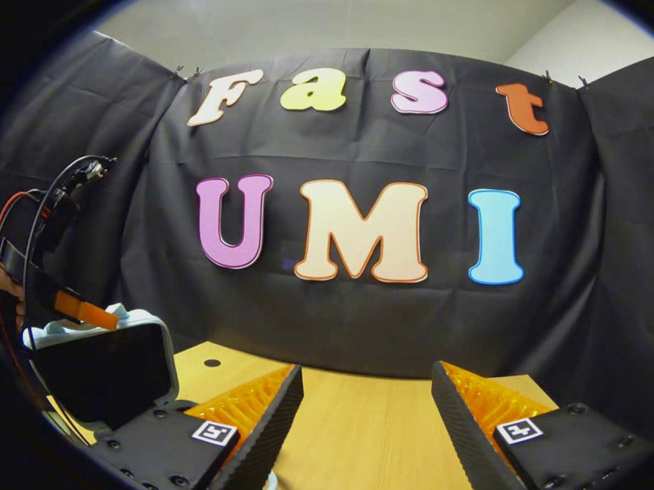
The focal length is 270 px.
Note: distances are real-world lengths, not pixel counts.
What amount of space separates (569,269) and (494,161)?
0.501 m

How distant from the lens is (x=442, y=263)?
68.7cm

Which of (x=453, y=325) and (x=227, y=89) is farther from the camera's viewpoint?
(x=227, y=89)

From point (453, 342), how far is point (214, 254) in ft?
2.671

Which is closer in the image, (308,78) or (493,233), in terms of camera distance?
(493,233)

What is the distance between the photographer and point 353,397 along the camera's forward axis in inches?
23.29

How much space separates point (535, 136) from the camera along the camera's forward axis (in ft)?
2.085

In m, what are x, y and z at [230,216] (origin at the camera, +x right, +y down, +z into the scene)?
(-0.314, -0.104, 0.801)

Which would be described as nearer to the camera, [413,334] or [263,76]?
[413,334]

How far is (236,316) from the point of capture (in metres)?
0.796

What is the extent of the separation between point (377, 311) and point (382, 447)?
1.390 feet

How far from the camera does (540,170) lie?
62.9cm

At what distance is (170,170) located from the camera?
0.862 metres

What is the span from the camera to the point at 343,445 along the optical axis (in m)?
0.396

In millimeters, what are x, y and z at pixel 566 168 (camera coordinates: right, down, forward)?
(826, -329, 597)

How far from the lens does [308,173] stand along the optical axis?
0.768 metres

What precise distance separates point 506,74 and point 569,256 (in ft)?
2.864

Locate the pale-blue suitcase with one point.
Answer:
(102, 361)
